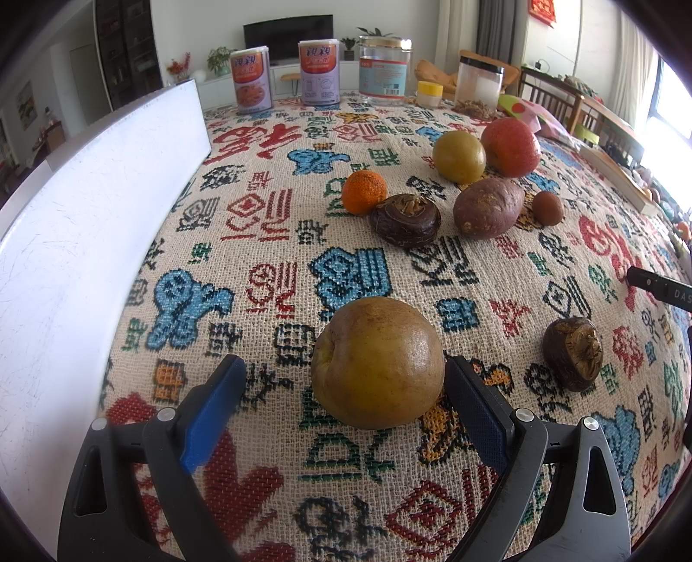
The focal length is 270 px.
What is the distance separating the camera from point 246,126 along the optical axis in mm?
319

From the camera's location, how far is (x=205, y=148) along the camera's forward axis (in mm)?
250

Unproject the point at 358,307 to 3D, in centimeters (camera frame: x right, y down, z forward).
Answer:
(0.5, 0.7, 9.0)

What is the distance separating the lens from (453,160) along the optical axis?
190mm

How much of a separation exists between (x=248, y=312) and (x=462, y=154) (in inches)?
7.79

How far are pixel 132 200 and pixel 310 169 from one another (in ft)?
0.503

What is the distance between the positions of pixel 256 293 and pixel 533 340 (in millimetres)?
158

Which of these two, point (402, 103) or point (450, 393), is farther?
point (402, 103)

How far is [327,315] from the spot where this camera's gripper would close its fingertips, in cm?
2.1

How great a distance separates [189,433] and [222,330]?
0.237 feet

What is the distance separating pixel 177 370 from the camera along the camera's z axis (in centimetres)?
11.2

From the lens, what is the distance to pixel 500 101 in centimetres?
37.6

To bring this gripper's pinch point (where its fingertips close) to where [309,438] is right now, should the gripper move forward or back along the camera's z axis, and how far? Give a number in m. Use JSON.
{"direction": "back", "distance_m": 0.034}

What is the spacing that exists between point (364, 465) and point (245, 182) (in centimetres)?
22.7

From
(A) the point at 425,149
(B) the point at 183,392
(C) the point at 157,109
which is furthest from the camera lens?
(A) the point at 425,149

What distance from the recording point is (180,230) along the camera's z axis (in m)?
0.178

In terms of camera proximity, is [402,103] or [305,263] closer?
[305,263]

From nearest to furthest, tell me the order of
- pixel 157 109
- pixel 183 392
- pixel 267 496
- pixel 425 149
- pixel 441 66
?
pixel 267 496
pixel 183 392
pixel 157 109
pixel 425 149
pixel 441 66

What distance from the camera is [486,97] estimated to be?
0.342 m

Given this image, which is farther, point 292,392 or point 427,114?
point 427,114

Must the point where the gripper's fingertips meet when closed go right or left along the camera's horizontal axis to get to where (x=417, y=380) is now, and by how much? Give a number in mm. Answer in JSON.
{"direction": "right", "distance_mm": 24}

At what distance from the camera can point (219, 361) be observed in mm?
117

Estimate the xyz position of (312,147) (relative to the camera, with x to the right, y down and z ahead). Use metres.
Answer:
(-0.031, -0.147, 0.254)

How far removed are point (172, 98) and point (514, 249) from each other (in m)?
0.315

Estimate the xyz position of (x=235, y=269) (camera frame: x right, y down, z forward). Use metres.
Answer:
(-0.064, -0.010, 0.152)

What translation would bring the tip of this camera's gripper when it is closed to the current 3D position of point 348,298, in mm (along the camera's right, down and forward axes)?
(3, -28, 8)

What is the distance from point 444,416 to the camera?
0.100 m
